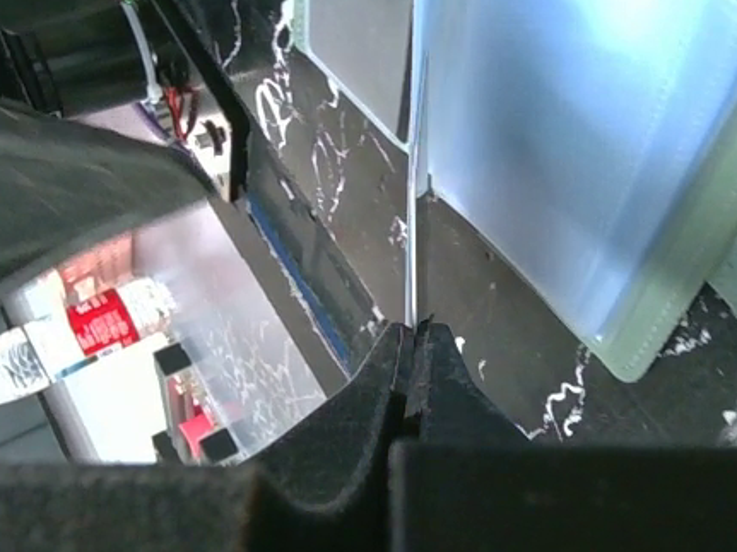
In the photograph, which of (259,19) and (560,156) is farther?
(259,19)

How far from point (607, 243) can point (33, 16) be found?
150 millimetres

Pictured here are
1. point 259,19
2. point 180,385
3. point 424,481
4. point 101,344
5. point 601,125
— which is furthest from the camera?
point 180,385

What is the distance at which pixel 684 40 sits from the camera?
0.387 ft

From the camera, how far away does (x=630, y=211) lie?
14.6 cm

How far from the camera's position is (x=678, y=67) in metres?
0.121

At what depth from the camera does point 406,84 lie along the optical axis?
0.644ft

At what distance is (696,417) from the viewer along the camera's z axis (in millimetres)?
164

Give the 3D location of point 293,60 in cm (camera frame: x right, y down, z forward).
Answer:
(-2.7, -8.0, 27.7)

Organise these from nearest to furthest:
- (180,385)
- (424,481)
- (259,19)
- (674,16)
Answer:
1. (424,481)
2. (674,16)
3. (259,19)
4. (180,385)

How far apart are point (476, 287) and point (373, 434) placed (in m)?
0.145

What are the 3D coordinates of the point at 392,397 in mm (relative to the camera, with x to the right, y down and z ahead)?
(4, 16, 100)

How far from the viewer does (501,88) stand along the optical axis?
0.163 metres

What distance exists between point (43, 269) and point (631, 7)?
11.7 cm

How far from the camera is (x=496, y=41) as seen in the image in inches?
6.22

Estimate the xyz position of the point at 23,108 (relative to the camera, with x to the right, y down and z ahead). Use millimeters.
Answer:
(-54, -27, 122)

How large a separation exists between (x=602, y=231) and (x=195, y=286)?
0.491 m

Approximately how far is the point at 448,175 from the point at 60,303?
0.680 meters

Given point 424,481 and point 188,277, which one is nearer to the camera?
point 424,481

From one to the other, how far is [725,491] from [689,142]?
0.358 ft

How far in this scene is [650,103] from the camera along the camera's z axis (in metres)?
0.129

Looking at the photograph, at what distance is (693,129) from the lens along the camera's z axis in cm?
12.4

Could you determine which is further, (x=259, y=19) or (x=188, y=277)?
(x=188, y=277)
